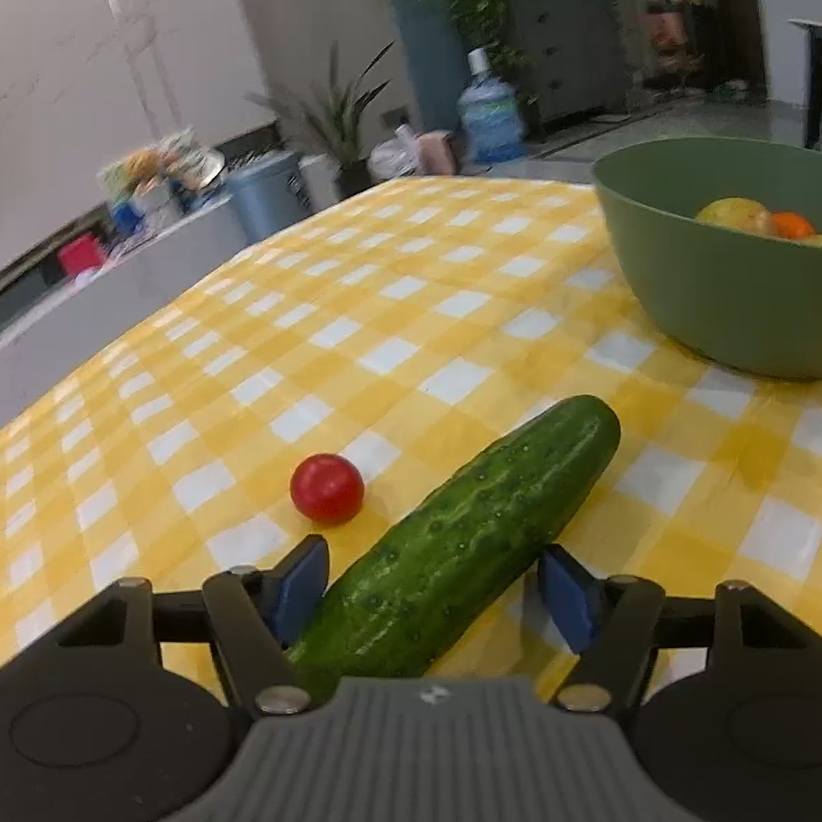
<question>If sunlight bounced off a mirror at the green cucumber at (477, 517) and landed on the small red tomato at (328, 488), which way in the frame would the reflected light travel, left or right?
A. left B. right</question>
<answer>A. left</answer>
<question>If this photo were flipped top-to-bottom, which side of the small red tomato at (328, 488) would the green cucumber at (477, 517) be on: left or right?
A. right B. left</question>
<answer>A. right</answer>
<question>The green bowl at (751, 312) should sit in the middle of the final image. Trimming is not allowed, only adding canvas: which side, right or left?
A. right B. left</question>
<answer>A. right</answer>
